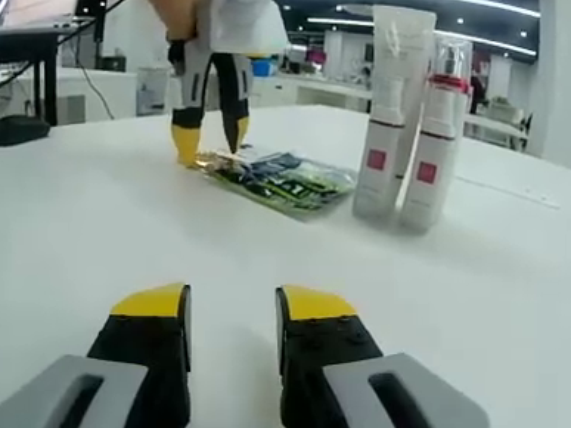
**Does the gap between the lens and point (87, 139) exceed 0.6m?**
No

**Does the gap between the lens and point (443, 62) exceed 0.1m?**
Yes

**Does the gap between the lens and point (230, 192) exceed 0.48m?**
No

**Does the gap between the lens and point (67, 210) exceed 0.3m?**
No

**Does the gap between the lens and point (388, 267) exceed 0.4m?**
No

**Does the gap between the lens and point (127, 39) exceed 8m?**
No

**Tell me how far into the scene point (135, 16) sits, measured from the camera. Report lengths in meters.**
3.469m

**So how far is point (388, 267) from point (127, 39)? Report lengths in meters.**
4.852m

